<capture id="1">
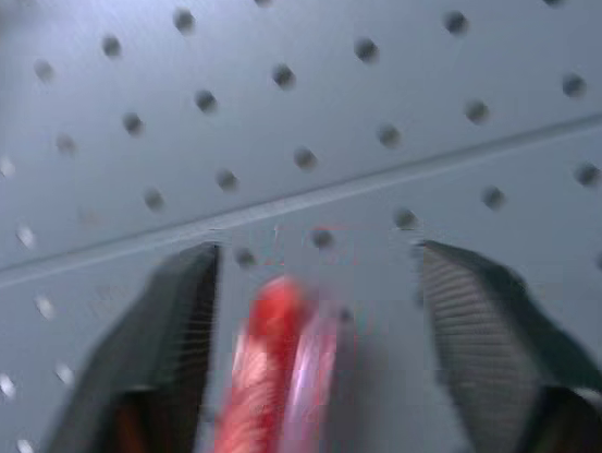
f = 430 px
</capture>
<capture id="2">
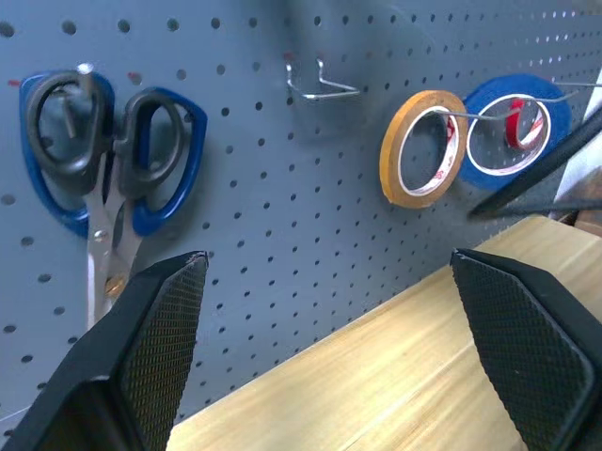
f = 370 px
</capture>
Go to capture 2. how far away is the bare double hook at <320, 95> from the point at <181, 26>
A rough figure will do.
Approx. 10cm

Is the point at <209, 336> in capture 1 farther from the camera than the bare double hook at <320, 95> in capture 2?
No

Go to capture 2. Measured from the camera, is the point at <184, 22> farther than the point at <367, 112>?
No

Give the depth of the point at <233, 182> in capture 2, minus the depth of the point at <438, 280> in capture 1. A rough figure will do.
16cm

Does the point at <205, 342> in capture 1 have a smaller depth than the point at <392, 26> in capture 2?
Yes

